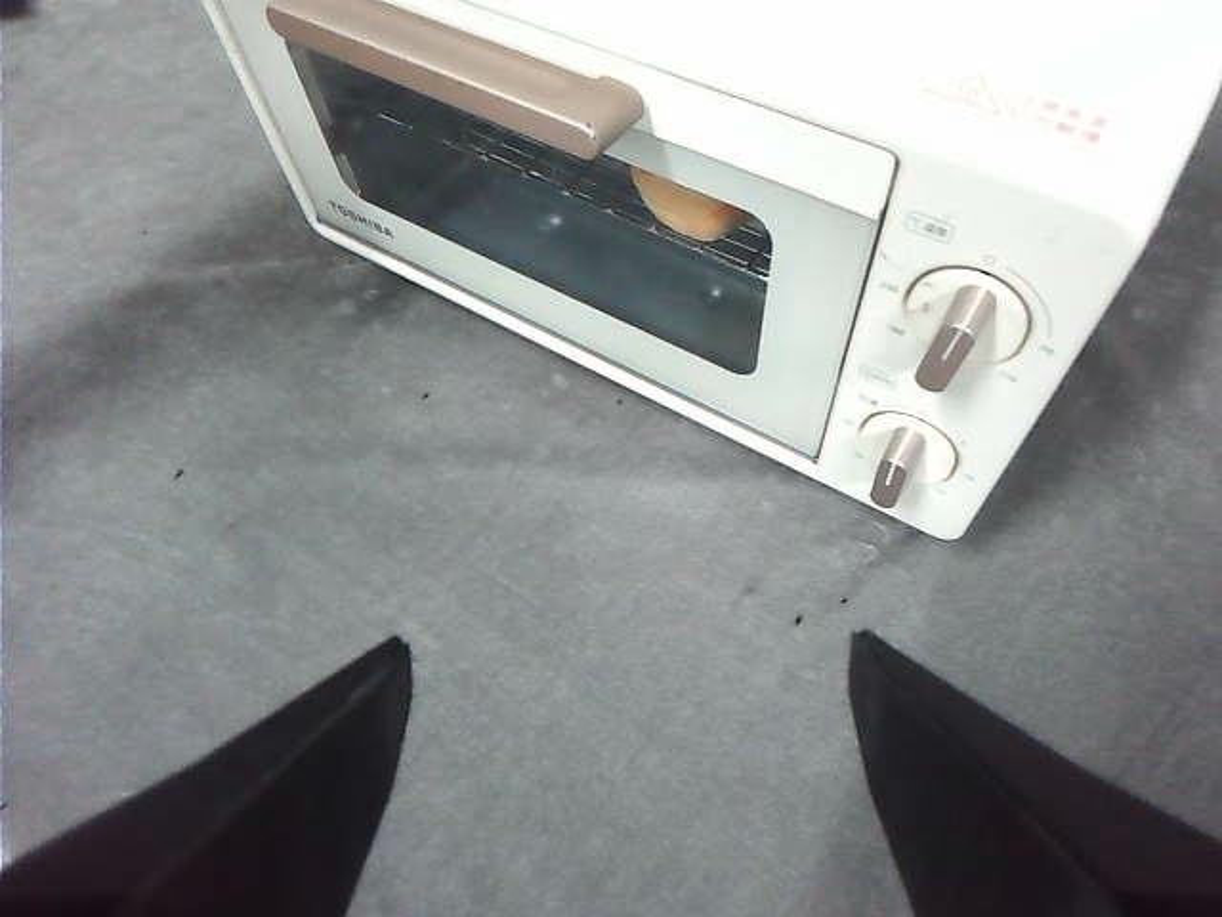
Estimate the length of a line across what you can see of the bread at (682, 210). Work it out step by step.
True size ≈ 4.0 cm
Edge pixels: (638, 192), (730, 230)
Size in pixels = √((730 − 638)² + (230 − 192)²) = 100 px
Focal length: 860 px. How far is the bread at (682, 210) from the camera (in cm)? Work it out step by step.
Distance from the camera = focal length × true size ÷ size in pixels = 860 × 4.0 ÷ 100 = 34.4 cm
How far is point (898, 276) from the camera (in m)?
0.263
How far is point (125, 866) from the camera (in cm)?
7.0
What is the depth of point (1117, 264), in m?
0.220
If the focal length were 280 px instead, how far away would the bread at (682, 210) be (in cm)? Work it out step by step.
Distance from the camera = focal length × true size ÷ size in pixels = 280 × 4.0 ÷ 100 = 11.2 cm
